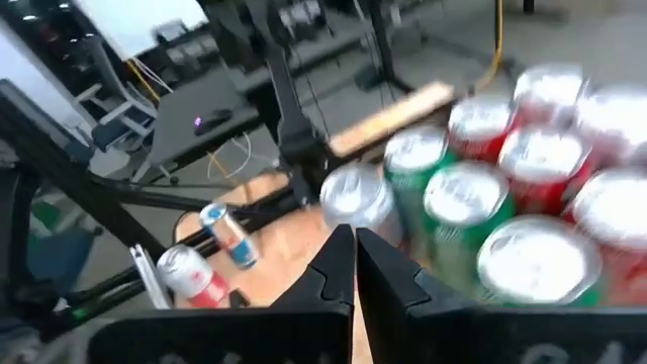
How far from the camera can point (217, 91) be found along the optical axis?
119.4cm

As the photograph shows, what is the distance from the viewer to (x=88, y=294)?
69.3 centimetres

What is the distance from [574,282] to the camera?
0.17 m

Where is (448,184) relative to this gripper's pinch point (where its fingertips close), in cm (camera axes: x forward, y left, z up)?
(13.5, -7.8, 1.6)

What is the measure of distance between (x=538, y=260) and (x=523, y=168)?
0.08 meters

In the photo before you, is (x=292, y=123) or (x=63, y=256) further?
(x=63, y=256)

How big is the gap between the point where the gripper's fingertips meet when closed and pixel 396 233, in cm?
19.0

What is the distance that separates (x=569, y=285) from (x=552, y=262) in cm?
1.4

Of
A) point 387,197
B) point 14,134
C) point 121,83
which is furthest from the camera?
point 121,83

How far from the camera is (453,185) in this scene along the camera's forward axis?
24.1cm

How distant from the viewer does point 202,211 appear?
56.8 cm

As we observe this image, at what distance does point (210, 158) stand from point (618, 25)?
10.675 ft

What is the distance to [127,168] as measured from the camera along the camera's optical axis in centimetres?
315.2

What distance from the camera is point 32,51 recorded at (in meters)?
2.55

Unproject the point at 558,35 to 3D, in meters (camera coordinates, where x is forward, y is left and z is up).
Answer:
(2.443, -1.726, 1.101)

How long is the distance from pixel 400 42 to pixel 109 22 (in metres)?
2.51

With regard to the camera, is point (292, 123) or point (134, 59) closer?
point (292, 123)

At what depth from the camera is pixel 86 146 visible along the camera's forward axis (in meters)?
2.69

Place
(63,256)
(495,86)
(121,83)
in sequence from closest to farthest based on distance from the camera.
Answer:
(63,256)
(495,86)
(121,83)

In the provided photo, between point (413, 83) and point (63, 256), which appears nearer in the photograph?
point (63, 256)

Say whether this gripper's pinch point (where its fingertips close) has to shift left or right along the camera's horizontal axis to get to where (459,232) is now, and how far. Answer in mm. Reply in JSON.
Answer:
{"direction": "right", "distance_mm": 78}

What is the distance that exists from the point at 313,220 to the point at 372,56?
2802 millimetres

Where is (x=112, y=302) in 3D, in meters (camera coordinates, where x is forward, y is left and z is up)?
(0.669, 0.450, -0.251)

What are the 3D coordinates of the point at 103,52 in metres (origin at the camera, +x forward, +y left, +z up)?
(2.414, 1.691, 0.967)

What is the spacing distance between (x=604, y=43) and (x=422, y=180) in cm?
275.9

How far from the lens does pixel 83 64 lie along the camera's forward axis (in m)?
2.71

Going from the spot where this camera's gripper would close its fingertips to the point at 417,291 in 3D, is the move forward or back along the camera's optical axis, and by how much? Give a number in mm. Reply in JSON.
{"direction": "back", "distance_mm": 46}
